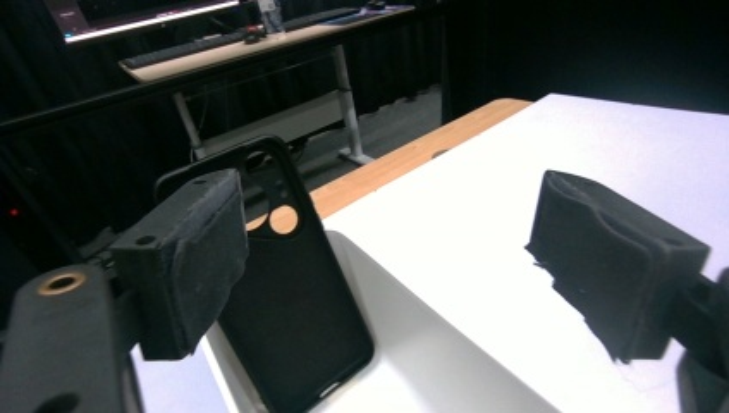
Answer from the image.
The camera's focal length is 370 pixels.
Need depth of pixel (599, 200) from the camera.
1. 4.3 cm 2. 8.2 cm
2.
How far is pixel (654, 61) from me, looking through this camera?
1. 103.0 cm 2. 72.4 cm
1.
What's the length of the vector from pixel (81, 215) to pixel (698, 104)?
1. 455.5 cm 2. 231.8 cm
2.
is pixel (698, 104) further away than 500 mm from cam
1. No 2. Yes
2.
